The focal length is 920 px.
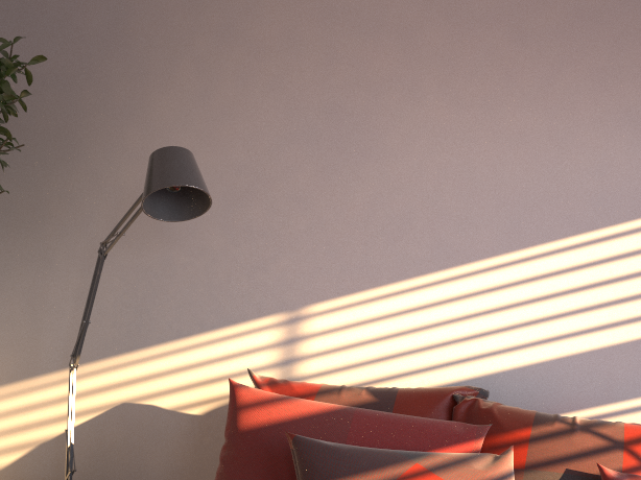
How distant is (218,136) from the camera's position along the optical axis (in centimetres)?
331

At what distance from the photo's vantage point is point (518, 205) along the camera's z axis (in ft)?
9.53

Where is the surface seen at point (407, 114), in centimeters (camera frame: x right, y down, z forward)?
(29, -41, 307)

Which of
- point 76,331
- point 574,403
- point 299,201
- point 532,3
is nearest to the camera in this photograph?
point 574,403

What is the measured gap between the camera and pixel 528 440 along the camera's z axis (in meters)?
2.49

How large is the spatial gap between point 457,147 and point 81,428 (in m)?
1.68

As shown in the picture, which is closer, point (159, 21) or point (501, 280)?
point (501, 280)

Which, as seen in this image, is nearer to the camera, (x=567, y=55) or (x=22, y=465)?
(x=567, y=55)

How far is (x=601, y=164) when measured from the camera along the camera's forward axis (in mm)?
2824

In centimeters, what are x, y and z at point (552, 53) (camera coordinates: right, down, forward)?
(74, -59, 292)

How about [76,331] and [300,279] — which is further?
[76,331]

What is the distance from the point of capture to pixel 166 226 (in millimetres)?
3343

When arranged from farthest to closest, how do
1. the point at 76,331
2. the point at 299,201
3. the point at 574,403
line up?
the point at 76,331, the point at 299,201, the point at 574,403

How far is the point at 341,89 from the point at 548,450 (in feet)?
4.60

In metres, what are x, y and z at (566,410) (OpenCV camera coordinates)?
(0.76, 0.53, 2.78)

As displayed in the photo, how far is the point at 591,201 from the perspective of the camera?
111 inches

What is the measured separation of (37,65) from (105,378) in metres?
1.21

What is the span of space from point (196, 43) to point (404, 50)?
771 millimetres

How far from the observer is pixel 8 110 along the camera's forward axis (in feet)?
10.1

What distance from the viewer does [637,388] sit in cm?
271

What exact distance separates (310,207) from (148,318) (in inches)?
28.2

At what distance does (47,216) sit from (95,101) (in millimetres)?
459

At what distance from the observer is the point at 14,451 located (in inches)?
137
